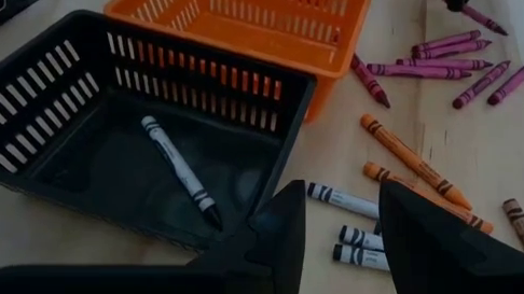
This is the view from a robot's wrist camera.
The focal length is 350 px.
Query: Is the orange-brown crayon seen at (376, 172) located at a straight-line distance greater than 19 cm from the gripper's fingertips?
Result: nope
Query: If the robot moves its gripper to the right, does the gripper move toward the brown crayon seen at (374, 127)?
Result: yep
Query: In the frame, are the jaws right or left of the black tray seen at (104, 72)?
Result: right
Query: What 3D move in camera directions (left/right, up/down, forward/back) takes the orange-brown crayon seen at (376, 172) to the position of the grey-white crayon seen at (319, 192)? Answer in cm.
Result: 3.6 to the left, 1.0 down, 1.5 back
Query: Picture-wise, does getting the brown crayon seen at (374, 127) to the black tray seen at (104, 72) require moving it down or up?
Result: up
